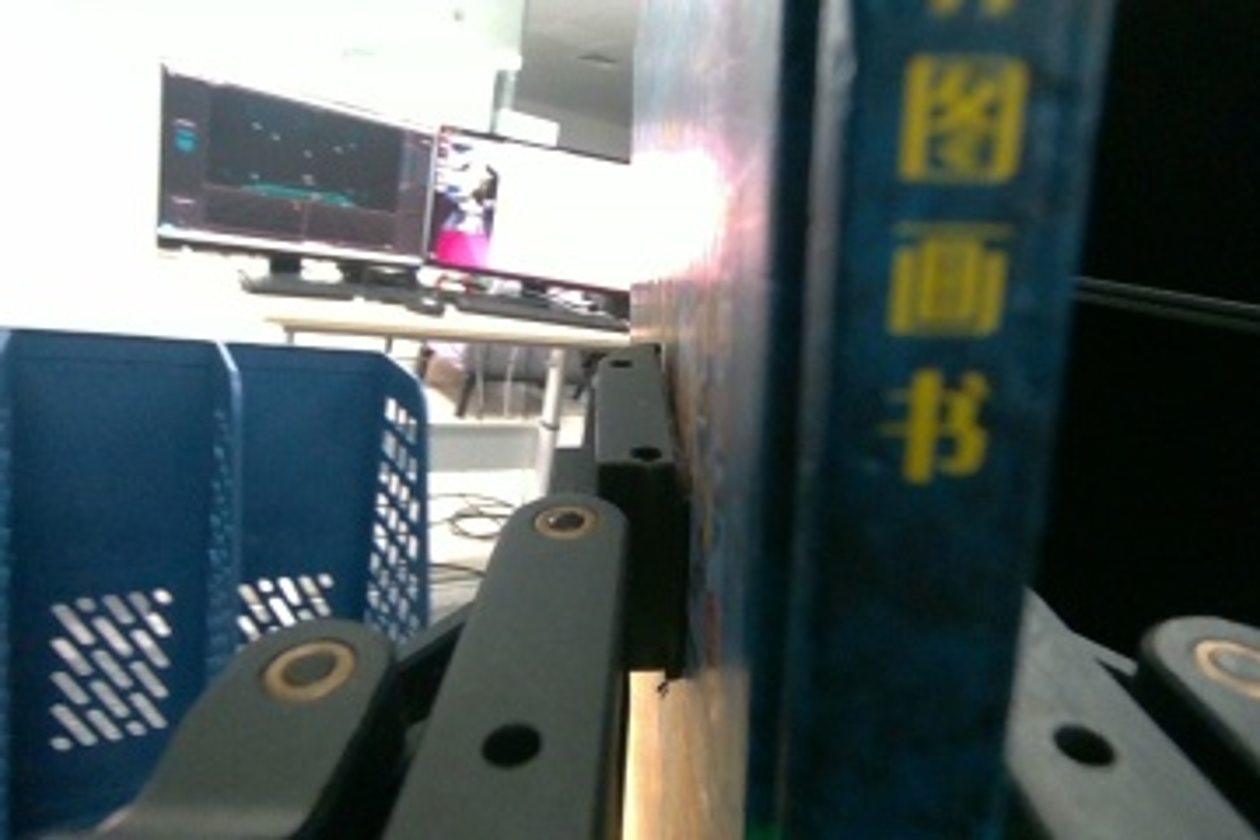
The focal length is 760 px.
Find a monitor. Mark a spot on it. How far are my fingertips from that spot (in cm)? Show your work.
Where the fingertips would meet: at (715, 433), depth ≈ 11.2 cm
Monitor: at (295, 176), depth ≈ 171.5 cm
Forward = object depth − fingertip depth = 171.5 − 11.2 = 160.3 cm
Right of the fingertips ≈ -80.8 cm
Down from the fingertips ≈ -55.5 cm
Distance = √(forward² + right² + down²) = √(160.3² + (-80.8)² + (-55.5)²) = 187.9 cm
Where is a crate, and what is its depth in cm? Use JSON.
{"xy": [166, 488], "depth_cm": 38.2}
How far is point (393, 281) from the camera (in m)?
1.951
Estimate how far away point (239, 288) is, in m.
1.650
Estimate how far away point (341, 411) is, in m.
0.422
